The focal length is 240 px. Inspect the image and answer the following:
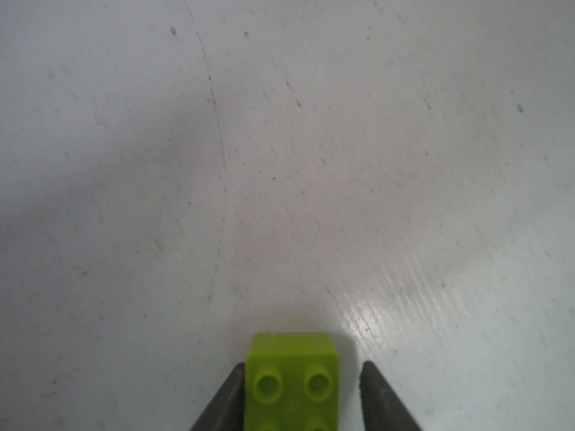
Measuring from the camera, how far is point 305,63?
0.10 m

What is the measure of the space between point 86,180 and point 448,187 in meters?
0.14

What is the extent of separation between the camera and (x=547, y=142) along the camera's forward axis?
0.338 ft

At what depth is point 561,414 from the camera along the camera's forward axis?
9.4cm

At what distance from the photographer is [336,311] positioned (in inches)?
3.71

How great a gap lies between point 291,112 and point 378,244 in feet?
0.20

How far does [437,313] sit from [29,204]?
16.4cm

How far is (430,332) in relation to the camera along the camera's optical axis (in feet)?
0.31

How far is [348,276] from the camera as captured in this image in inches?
3.77

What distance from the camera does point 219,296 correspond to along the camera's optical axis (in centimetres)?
9.3

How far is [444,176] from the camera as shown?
100 millimetres

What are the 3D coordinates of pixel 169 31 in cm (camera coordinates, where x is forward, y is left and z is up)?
(10.1, 4.6, 6.7)

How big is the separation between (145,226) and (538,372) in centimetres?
17.1

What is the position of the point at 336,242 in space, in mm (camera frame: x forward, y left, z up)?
(97, -20, -11)

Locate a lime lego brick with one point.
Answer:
(290, 376)
